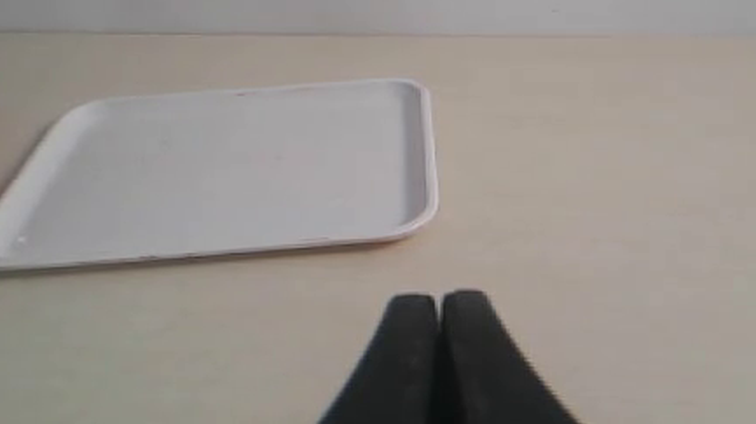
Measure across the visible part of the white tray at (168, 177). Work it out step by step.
Real size ~ 26.4 cm
Edges: (8, 188), (433, 156)
Size in pixels = sqrt((433 - 8)**2 + (188 - 156)**2) = 426 px
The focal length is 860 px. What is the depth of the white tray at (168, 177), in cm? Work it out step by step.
Depth = focal length * real size / size in pixels = 860 * 26.4 / 426 = 53.3 cm
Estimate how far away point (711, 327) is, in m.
0.40
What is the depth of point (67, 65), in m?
0.73
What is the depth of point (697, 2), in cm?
67.3
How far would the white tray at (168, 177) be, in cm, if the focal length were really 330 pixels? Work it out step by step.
Depth = focal length * real size / size in pixels = 330 * 26.4 / 426 = 20.5 cm
